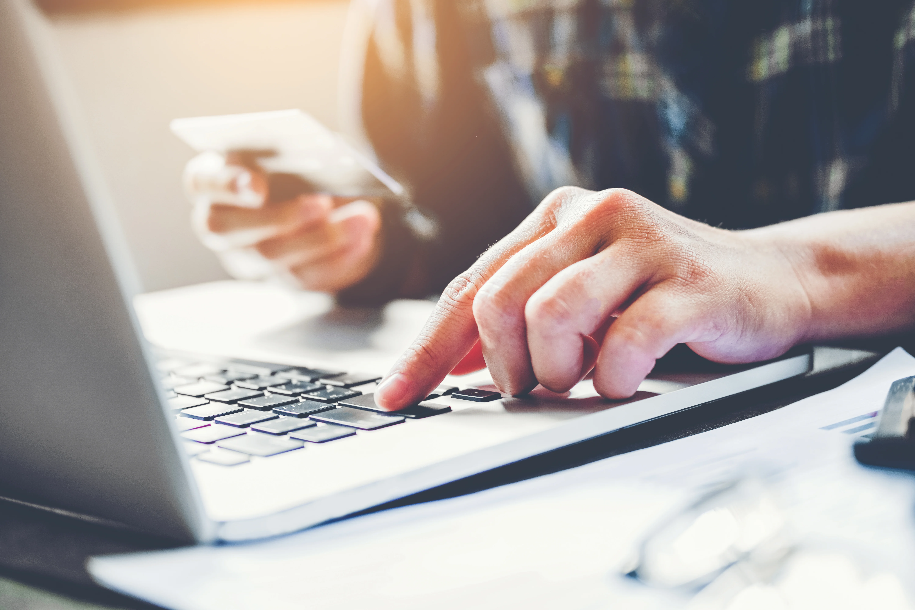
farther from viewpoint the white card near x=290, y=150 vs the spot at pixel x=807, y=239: white card near x=290, y=150
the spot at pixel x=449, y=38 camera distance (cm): 47
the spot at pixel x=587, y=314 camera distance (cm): 17
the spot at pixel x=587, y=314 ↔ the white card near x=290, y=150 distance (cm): 18
